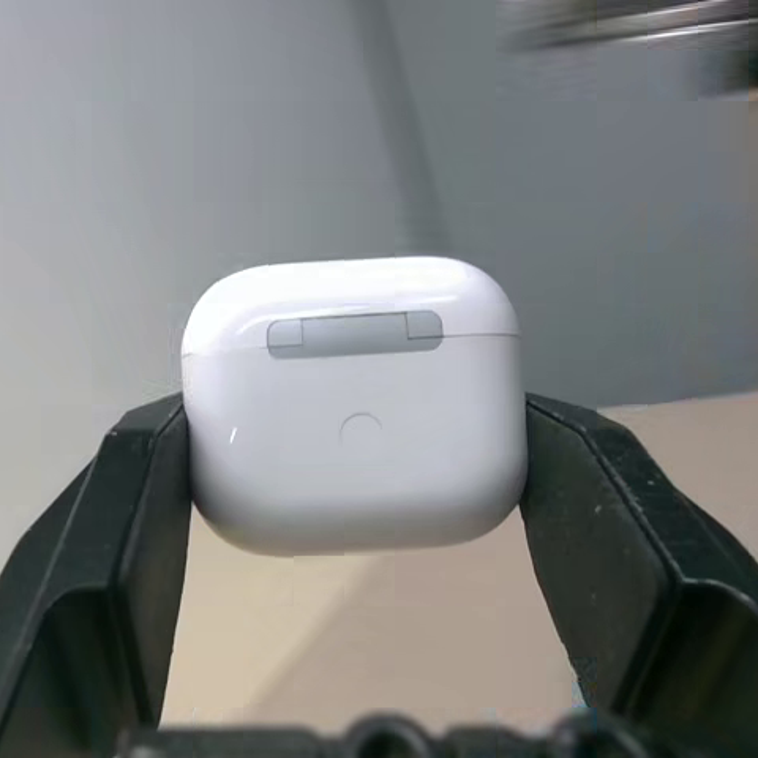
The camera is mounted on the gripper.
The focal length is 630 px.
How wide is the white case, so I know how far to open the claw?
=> around 4.7 centimetres
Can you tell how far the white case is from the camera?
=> around 8.6 centimetres
